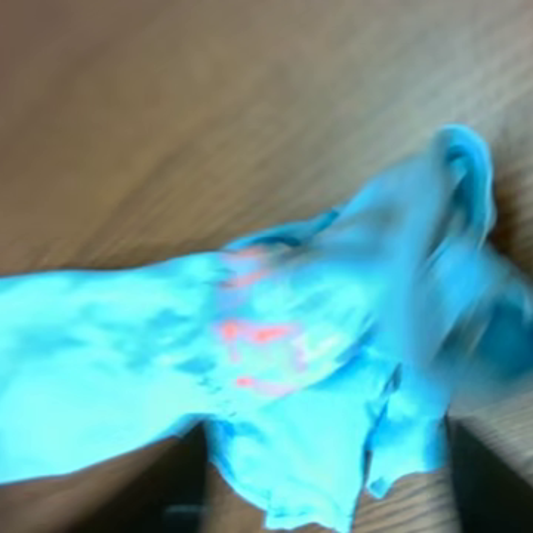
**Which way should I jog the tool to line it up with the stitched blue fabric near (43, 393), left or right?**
Left.

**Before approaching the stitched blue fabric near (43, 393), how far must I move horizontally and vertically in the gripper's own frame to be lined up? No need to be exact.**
25cm left, 20cm down.

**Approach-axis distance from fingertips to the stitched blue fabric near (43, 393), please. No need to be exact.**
26cm.

